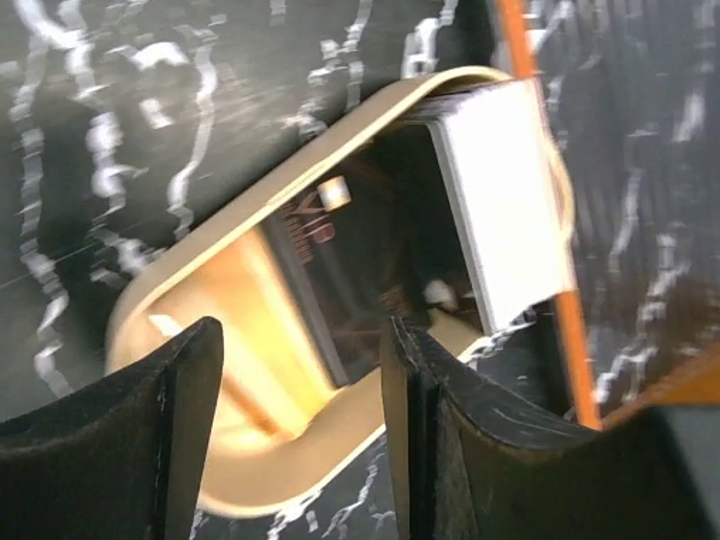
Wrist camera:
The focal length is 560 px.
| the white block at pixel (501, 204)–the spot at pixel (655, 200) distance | 16.9 cm. |
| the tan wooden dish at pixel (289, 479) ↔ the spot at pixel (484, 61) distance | 19.7 cm. |
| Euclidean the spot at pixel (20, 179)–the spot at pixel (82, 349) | 6.6 cm. |
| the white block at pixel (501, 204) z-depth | 19.9 cm. |
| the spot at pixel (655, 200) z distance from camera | 32.0 cm. |
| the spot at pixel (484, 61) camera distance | 25.2 cm. |
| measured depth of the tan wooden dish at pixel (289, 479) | 21.4 cm. |
